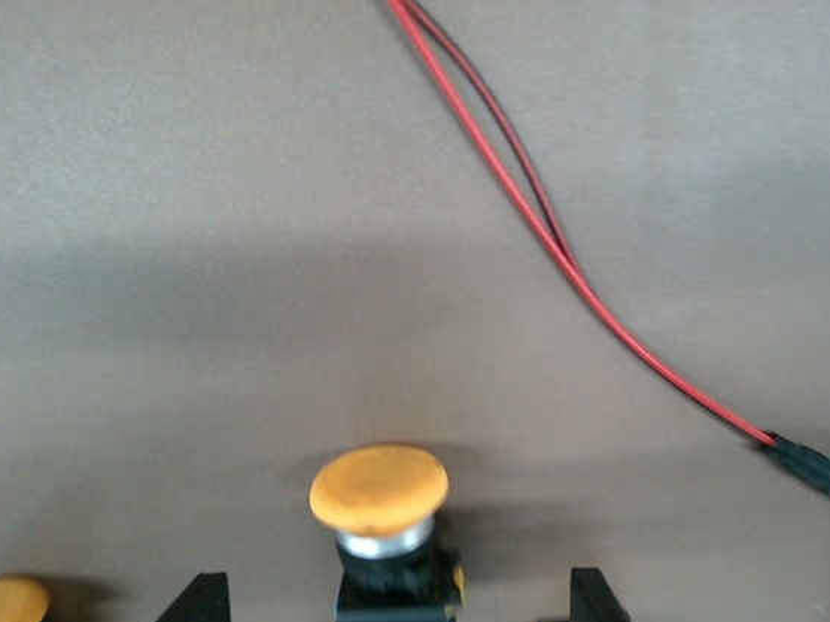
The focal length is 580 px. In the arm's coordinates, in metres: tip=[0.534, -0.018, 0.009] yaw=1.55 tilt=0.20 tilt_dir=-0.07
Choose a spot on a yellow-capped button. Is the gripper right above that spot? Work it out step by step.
Yellow-capped button: pixel (377, 491)
Spot straight below the gripper: (403, 581)
Gap right in the image ~ -0.007 m
Gap up in the image ~ 0.027 m
Image right, in the arm's axes = (cos(yaw), sin(yaw)) = (cos(1.55), sin(1.55)) = (0.021, 1.000)
Image up, in the arm's axes = (-sin(yaw), cos(yaw)) = (-1.000, 0.021)
Move = gap right * image right + gap up * image up = -0.007 * (0.021, 1.000) + 0.027 * (-1.000, 0.021) = (-0.027, -0.006) m
New position = tip + move = (0.534, -0.018) + (-0.027, -0.006) = (0.507, -0.024) m
Distance to move = sqrt((-0.027)**2 + (-0.006)**2) = 0.028 m
Lined up (within 0.02 m)? 0.028 >= 0.02, so no
